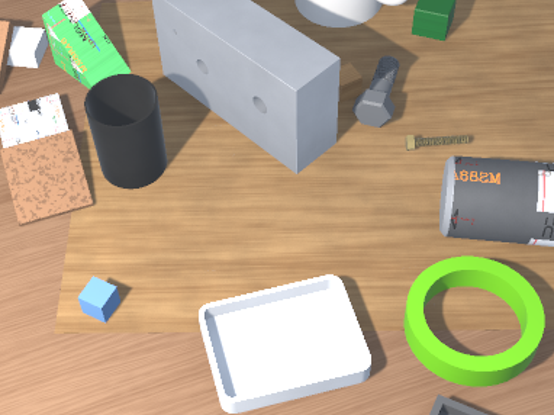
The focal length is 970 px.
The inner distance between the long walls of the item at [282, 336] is 8 centimeters.
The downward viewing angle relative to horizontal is 53 deg.
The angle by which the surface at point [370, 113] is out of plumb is 0 deg.
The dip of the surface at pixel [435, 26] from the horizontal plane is 90 deg.
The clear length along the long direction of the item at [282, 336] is 11 centimeters.
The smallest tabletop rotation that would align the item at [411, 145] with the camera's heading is 88 deg.
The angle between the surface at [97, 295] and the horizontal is 1 deg.
